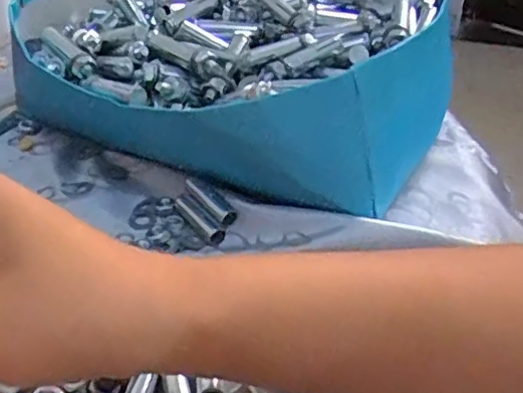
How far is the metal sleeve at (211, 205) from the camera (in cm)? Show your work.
Endpoints: (188, 178), (233, 222)
Actual size ≈ 3.6 cm
Size in pixels = √((233 − 188)² + (222 − 178)²) = 63 px
Focal length ≈ 620 px
Depth = focal length × actual size ÷ size in pixels = 620 × 3.6 ÷ 63 = 35.4 cm
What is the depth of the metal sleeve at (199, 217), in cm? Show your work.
Endpoints: (176, 198), (221, 241)
Actual size ≈ 3.6 cm
Size in pixels = √((221 − 176)² + (241 − 198)²) = 62 px
Depth = focal length × actual size ÷ size in pixels = 620 × 3.6 ÷ 62 = 36.0 cm
